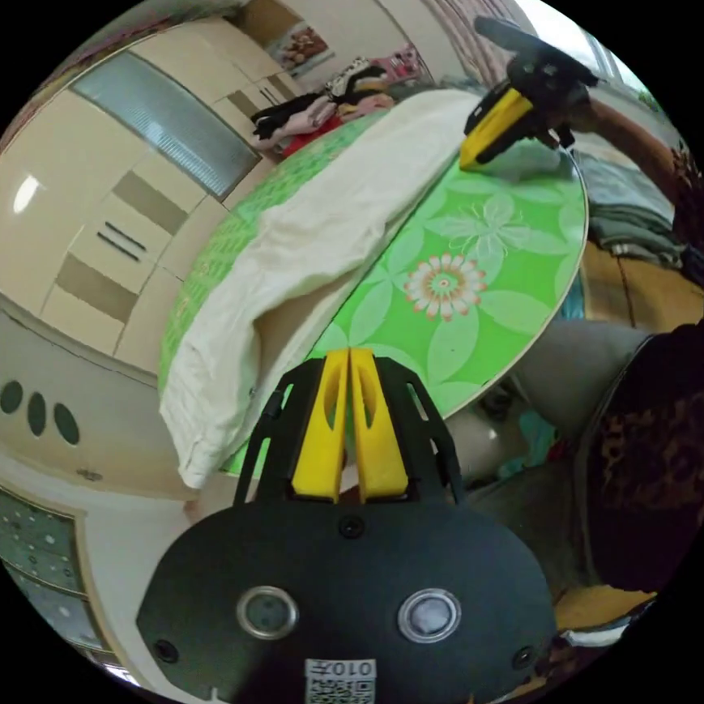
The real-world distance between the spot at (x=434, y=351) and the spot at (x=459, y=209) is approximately 18.2 cm.
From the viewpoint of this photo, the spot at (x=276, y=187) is 61.7 cm away.
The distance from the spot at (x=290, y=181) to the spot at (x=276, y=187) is 8.5 cm.
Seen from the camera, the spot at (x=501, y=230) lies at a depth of 18.6 cm.
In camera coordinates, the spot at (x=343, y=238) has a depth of 27.1 cm.
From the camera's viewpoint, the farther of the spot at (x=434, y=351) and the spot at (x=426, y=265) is the spot at (x=426, y=265).
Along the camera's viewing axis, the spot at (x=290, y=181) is 56.6 cm out.
